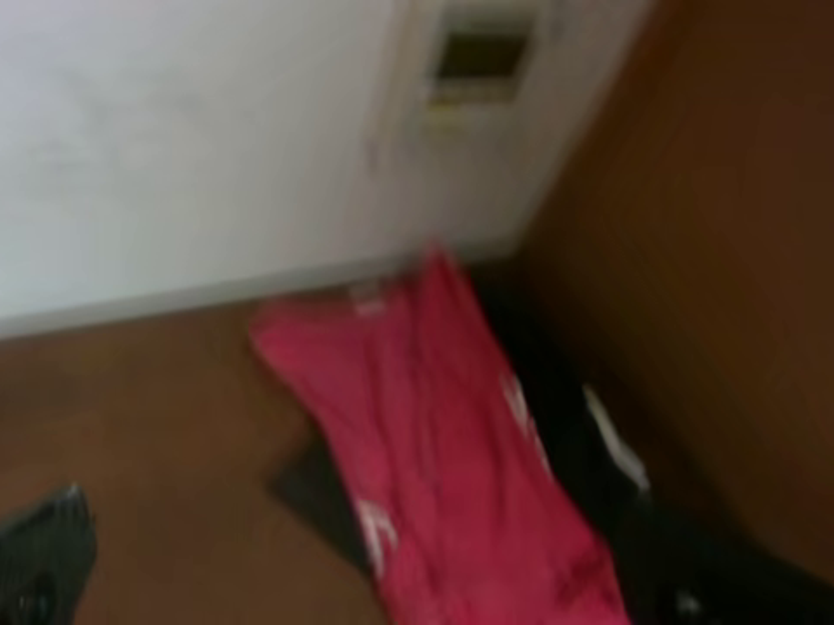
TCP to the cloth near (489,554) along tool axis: 20.4 centimetres.
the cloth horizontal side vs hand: Right.
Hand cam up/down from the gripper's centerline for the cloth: Down.
